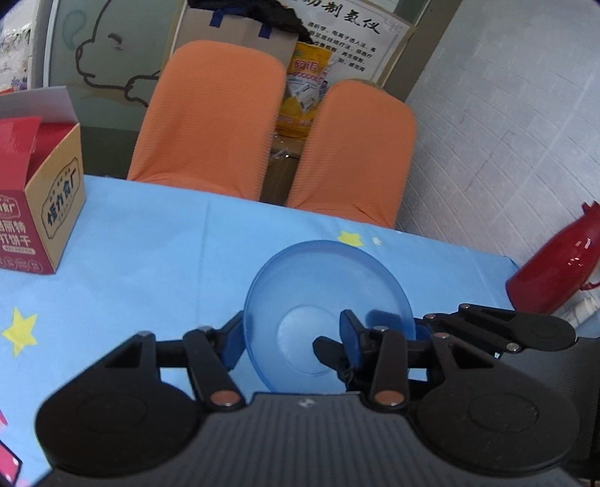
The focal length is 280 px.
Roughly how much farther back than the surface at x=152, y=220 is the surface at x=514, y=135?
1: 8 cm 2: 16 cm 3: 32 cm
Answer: 3
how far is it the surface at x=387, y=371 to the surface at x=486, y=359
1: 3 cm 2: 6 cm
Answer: 1
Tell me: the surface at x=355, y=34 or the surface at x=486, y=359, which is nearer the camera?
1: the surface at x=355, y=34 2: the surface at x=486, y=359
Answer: 2
